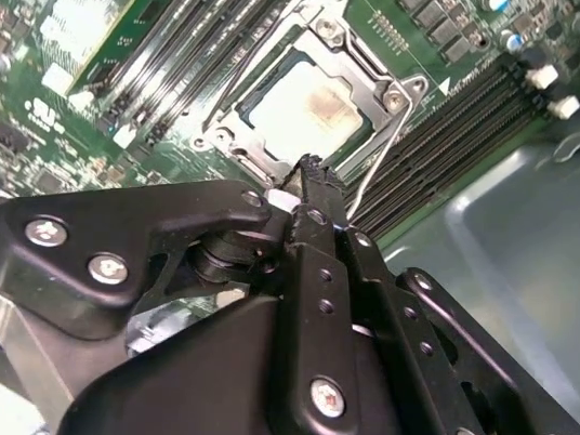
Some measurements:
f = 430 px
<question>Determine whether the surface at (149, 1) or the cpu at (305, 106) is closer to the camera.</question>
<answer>the surface at (149, 1)</answer>
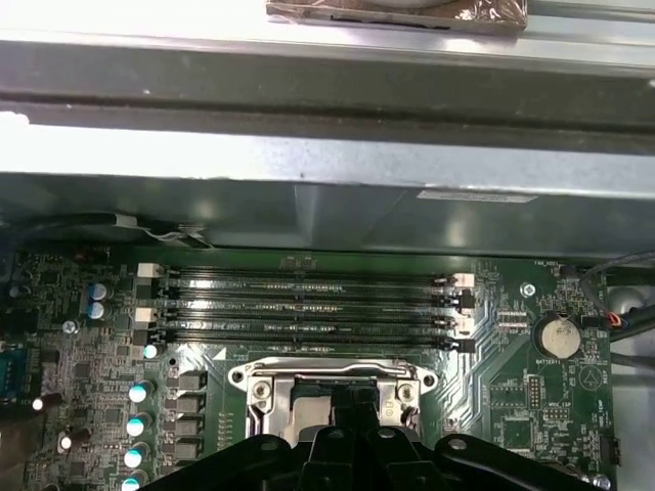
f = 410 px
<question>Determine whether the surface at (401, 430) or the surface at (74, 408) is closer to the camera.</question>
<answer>the surface at (401, 430)</answer>
